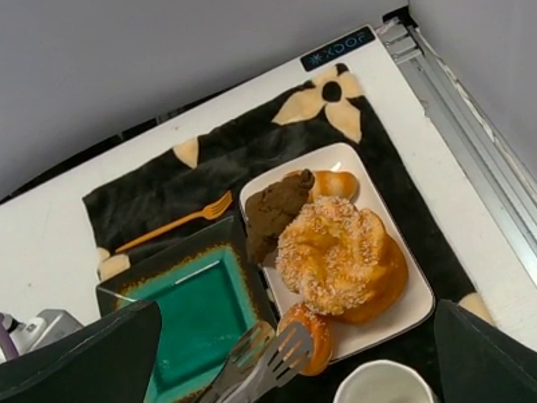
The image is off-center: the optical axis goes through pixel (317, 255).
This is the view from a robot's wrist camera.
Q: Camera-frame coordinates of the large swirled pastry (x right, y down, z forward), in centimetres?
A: (2.2, 0.5, 52.9)
